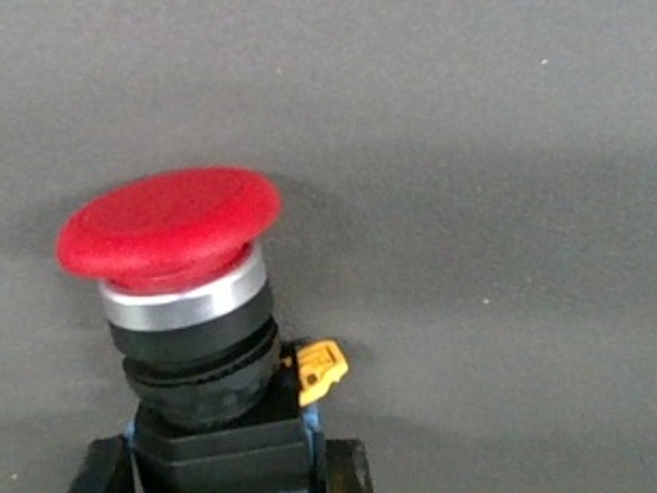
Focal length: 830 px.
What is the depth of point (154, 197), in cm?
15.4
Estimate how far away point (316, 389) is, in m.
0.162
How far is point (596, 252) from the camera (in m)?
0.168
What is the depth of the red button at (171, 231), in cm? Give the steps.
Actual size ≈ 4.0 cm
Edge pixels: (62, 264), (279, 199)
Apparent size = √((279 − 62)² + (264 − 199)²) = 227 px
Depth = focal length × actual size ÷ apparent size = 830 × 4.0 ÷ 227 = 14.6 cm
